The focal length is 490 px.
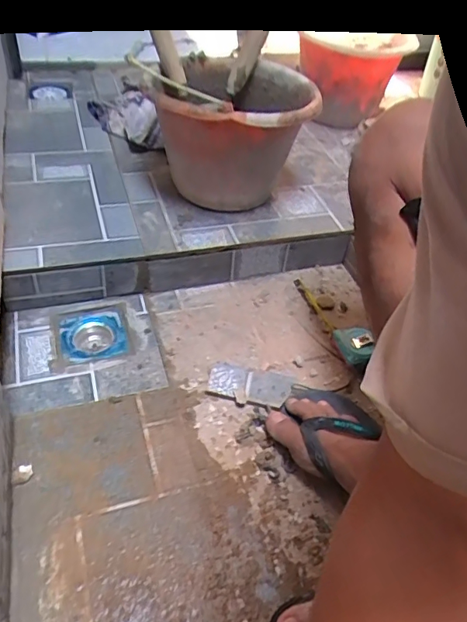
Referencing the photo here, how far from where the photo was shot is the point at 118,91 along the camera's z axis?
1.43m

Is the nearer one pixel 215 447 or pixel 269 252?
pixel 215 447

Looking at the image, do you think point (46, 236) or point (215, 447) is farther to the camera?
point (46, 236)

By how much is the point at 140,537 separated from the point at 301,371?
1.094ft

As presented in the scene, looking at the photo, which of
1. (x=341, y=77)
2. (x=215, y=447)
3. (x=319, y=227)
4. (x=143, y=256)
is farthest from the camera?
(x=341, y=77)

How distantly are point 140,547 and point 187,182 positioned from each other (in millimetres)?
629

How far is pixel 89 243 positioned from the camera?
31.64 inches

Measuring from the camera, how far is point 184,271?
2.782 ft

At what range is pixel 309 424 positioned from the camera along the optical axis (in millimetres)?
630

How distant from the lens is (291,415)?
655 mm

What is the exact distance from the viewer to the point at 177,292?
862 mm

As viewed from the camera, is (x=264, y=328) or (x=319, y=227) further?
(x=319, y=227)

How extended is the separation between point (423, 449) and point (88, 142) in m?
1.06

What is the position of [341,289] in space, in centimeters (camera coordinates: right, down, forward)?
(20.1, -4.0, 91.1)

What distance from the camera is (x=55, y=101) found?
1.31 meters

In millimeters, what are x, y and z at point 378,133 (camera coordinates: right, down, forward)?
(170, -209, 575)

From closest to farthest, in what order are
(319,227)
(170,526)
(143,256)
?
(170,526), (143,256), (319,227)

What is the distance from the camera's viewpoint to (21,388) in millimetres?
687

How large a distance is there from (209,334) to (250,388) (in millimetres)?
131

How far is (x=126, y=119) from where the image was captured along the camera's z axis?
1.13 m

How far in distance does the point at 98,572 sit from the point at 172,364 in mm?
303

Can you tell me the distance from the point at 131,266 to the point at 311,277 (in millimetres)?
341

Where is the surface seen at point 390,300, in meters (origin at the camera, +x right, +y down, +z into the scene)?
(0.168, -0.011, 0.524)
